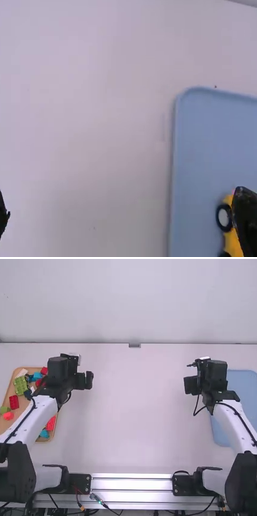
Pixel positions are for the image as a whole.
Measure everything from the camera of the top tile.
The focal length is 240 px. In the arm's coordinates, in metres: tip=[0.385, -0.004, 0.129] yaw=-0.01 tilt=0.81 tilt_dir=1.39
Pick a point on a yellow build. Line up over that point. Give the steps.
Yellow build: pixel (232, 242)
Where the gripper would land: (91, 200)
Offset right in the picture ≈ 0.143 m
Offset up in the picture ≈ -0.043 m
Picture right, in the arm's axes = (cos(yaw), sin(yaw)) = (cos(-0.01), sin(-0.01)) = (1.000, -0.010)
Picture up, in the arm's axes = (-sin(yaw), cos(yaw)) = (0.010, 1.000)
Move = offset right · picture right + offset up · picture up = 0.143 · (1.000, -0.010) + (-0.043) · (0.010, 1.000) = (0.143, -0.044) m
Target = tip + move = (0.385, -0.004) + (0.143, -0.044) = (0.528, -0.048) m
Distance to move = √(0.143² + (-0.044)²) = 0.150 m
Lined up already (within 0.02 m)? 0.150 ≥ 0.02, so no
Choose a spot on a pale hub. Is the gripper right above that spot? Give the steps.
Pale hub: pixel (223, 217)
Where the gripper would land: (91, 200)
Offset right in the picture ≈ 0.144 m
Offset up in the picture ≈ -0.020 m
Picture right, in the arm's axes = (cos(yaw), sin(yaw)) = (cos(-0.01), sin(-0.01)) = (1.000, -0.010)
Picture up, in the arm's axes = (-sin(yaw), cos(yaw)) = (0.010, 1.000)
Move = offset right · picture right + offset up · picture up = 0.144 · (1.000, -0.010) + (-0.020) · (0.010, 1.000) = (0.144, -0.021) m
Target = tip + move = (0.385, -0.004) + (0.144, -0.021) = (0.529, -0.025) m
Distance to move = √(0.144² + (-0.021)²) = 0.146 m
Lined up (within 0.02 m)? 0.146 ≥ 0.02, so no
